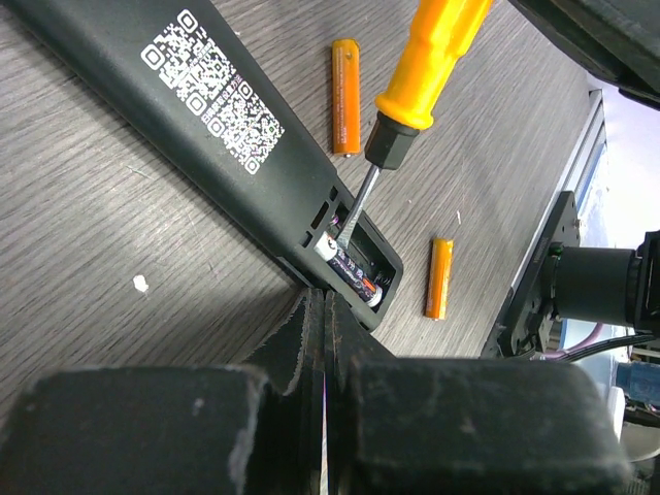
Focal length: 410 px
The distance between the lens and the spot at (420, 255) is 21 centimeters.
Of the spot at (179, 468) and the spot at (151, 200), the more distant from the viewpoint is the spot at (151, 200).
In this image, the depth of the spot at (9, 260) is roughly 9 centimeters.
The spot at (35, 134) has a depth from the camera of 9 centimeters.
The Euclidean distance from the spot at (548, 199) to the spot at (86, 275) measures 38 centimeters.
